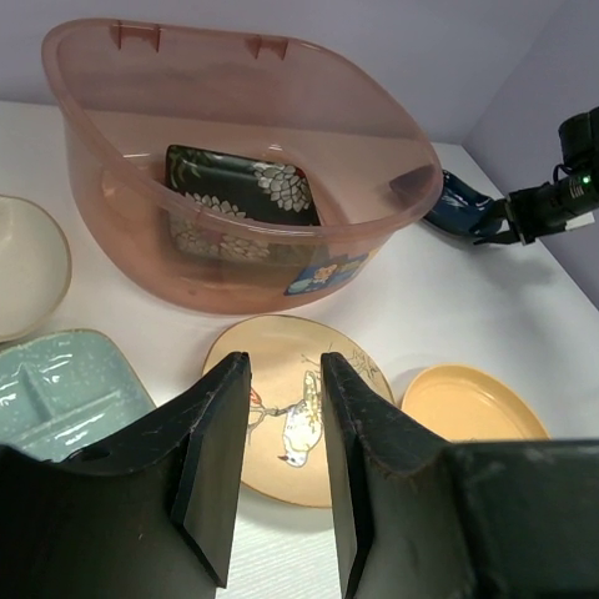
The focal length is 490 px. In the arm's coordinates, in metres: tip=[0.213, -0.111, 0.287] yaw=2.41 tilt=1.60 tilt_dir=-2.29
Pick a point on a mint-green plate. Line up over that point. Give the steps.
Mint-green plate: pixel (58, 392)
Spot straight below the gripper: (156, 568)
Offset right in the image: about -0.102 m
Offset up in the image: about 0.117 m
Image right, in the arm's axes = (cos(yaw), sin(yaw)) = (cos(2.41), sin(2.41)) = (-0.744, 0.668)
Image up, in the arm's axes = (-sin(yaw), cos(yaw)) = (-0.668, -0.744)
Move = offset right * image right + offset up * image up = -0.102 * (-0.744, 0.668) + 0.117 * (-0.668, -0.744) = (-0.002, -0.155) m
Goal = tip + move = (0.213, -0.111) + (-0.002, -0.155) = (0.211, -0.266) m
Distance to move = sqrt((-0.002)^2 + (-0.155)^2) = 0.155 m
Lined up before the move (within 0.02 m)? 0.155 >= 0.02, so no
